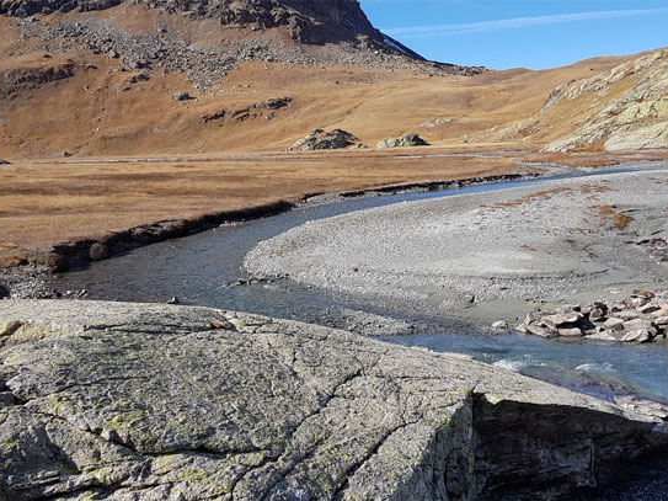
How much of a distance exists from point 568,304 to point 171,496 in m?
20.9

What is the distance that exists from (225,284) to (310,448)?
23421 millimetres

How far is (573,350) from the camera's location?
19.7 meters

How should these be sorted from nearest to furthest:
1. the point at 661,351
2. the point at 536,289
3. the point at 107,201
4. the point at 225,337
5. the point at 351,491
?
the point at 351,491 < the point at 225,337 < the point at 661,351 < the point at 536,289 < the point at 107,201

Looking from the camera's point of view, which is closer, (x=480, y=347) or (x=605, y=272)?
(x=480, y=347)

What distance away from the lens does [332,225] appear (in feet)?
151

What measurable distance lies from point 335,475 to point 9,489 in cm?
311

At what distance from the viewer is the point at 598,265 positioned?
101 feet

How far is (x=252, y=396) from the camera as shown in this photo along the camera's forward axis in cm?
793

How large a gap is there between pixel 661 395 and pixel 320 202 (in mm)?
49827

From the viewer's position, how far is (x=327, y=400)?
8.37 m

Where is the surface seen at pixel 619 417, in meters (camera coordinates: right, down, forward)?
(4.68, 2.74, 10.99)

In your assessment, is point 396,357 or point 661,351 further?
point 661,351

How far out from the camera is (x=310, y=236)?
41831 mm

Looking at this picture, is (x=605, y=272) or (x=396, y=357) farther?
(x=605, y=272)

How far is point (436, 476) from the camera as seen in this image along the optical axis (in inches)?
311

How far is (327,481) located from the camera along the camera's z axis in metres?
6.87

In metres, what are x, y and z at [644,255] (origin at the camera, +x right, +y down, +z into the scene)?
(15.40, 0.25, 33.32)

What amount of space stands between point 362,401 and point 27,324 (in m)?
4.66

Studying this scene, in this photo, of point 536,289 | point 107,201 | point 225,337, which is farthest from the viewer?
point 107,201

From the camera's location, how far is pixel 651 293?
24.8 m

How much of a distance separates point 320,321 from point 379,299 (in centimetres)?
396

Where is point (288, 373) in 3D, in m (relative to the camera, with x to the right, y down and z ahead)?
(-0.60, 1.62, 8.79)
